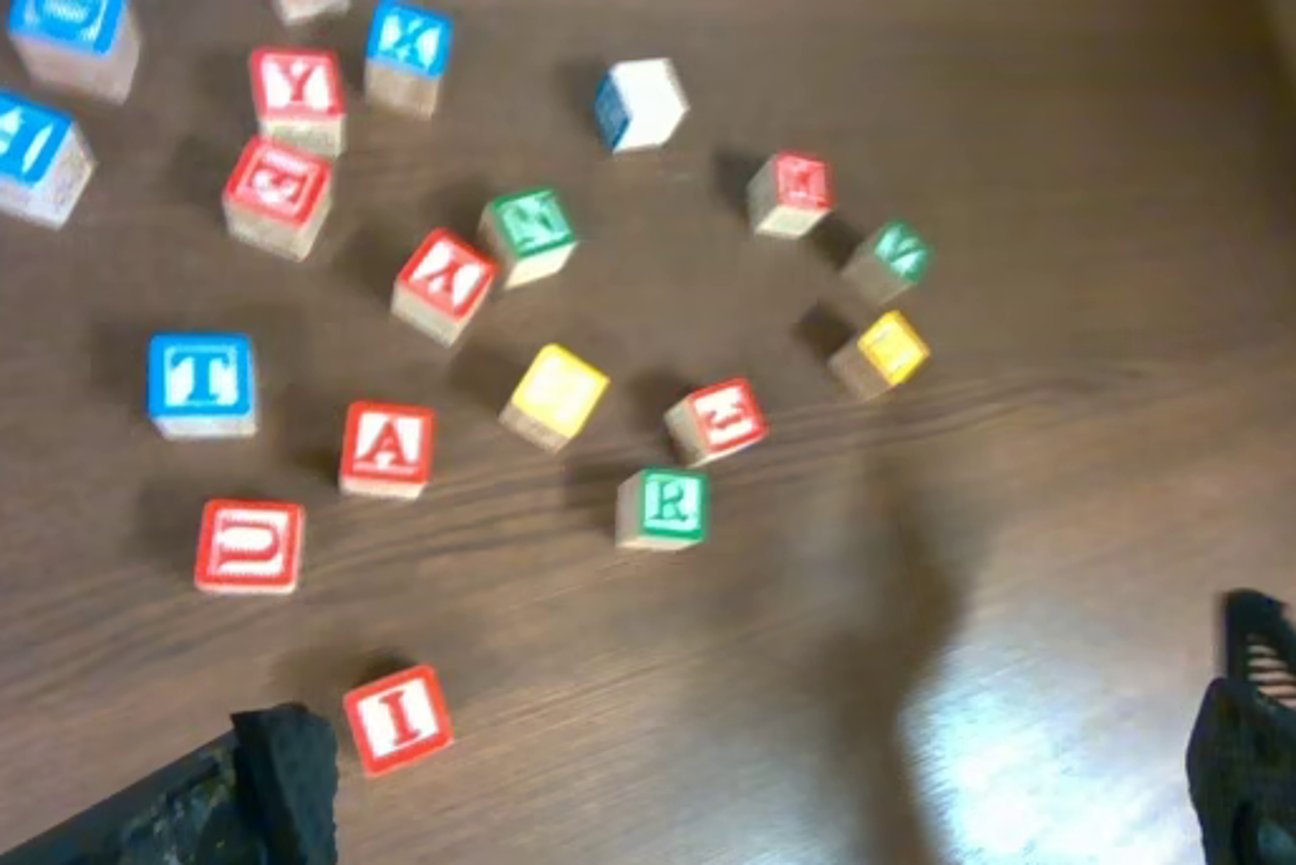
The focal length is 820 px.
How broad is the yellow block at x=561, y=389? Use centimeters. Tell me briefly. Side to side, the width of the yellow block at x=561, y=389 is about 3.2 centimetres.
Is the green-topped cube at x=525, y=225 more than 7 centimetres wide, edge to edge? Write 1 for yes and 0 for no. 0
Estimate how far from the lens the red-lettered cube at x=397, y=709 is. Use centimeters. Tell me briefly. The red-lettered cube at x=397, y=709 is at a depth of 29.5 centimetres.
